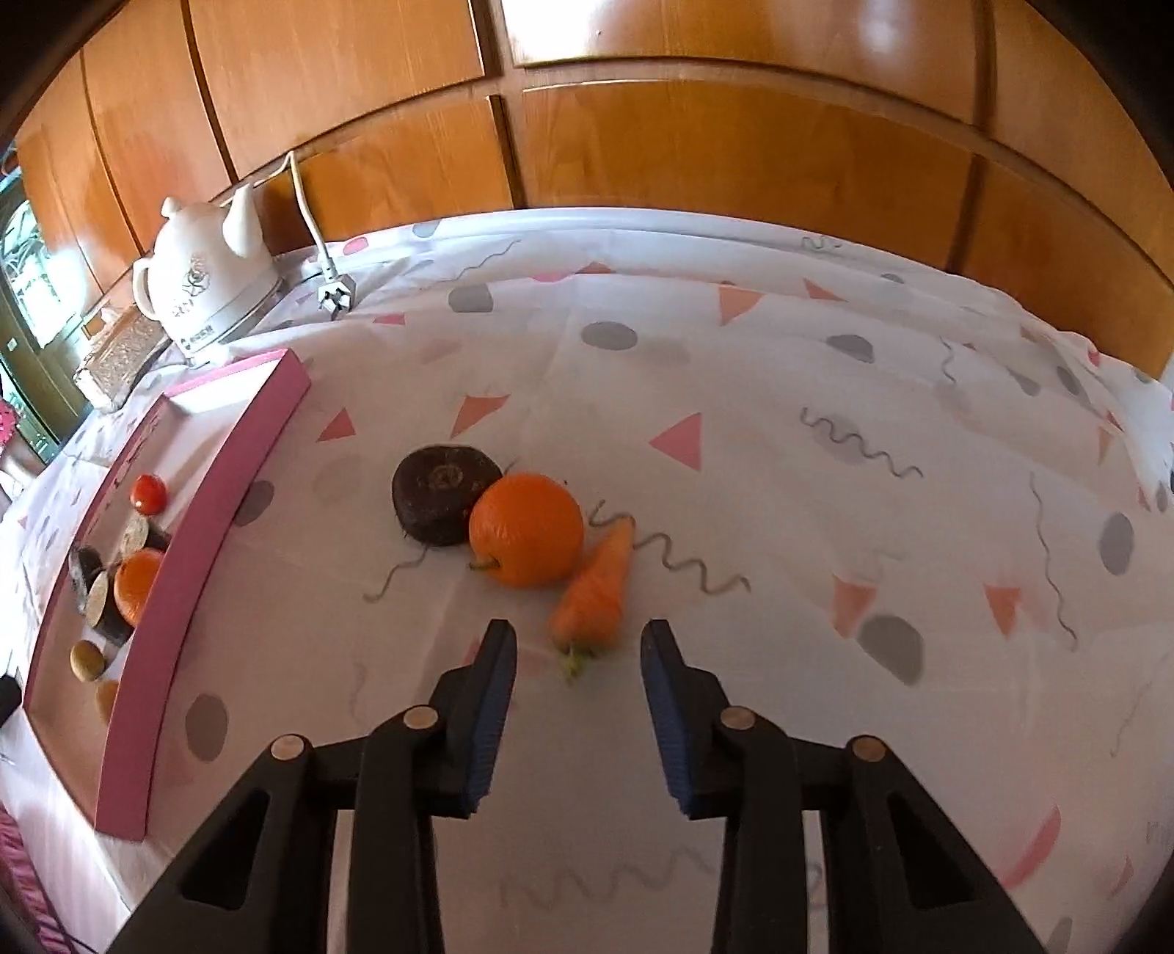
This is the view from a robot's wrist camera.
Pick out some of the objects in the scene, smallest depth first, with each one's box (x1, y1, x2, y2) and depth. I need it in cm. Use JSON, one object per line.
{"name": "orange carrot", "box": [550, 517, 635, 681], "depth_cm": 13.2}
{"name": "orange fruit", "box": [469, 473, 584, 588], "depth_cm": 13.9}
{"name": "cut eggplant piece", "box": [392, 445, 502, 547], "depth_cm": 16.2}
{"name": "power plug", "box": [317, 274, 357, 321], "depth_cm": 30.6}

